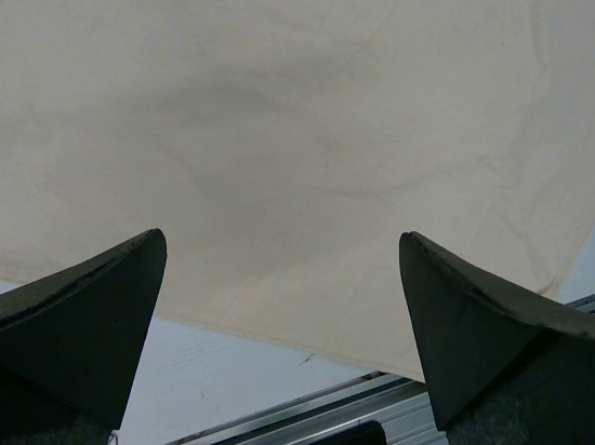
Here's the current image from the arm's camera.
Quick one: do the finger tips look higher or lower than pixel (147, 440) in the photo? higher
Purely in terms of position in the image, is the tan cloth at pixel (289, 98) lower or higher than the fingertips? higher
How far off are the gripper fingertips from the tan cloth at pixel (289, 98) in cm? 17.6 cm
